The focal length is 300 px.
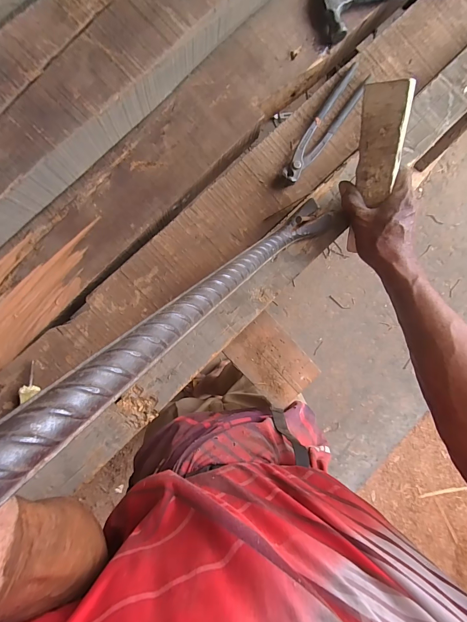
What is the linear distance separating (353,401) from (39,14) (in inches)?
57.70

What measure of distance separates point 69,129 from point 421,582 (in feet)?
1.813

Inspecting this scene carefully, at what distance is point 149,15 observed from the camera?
37.5 centimetres

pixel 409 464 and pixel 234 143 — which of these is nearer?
pixel 234 143

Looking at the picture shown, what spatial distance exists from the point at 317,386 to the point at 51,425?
129.3 cm

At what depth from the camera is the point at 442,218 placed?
1329 mm

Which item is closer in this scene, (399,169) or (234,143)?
(399,169)

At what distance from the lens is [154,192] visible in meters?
0.454

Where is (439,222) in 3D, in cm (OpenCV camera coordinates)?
(91.3, -39.3, 133.1)

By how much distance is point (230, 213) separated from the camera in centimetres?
46.4

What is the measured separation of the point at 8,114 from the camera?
35.7cm

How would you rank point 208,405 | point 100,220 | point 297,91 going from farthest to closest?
1. point 208,405
2. point 297,91
3. point 100,220

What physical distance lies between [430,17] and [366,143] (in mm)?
319

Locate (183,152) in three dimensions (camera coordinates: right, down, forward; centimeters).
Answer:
(-7.6, -24.2, 45.8)

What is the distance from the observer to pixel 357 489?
4.330ft

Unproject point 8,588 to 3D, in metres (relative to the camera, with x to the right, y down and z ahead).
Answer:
(-0.106, 0.131, 0.141)

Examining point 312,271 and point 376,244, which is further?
point 312,271

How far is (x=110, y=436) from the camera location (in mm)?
407

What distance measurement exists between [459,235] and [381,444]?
999 mm

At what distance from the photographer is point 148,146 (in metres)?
0.452

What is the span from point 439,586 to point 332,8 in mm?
683

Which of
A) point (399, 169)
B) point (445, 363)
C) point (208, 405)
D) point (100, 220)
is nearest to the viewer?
point (445, 363)

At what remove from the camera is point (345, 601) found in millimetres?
186
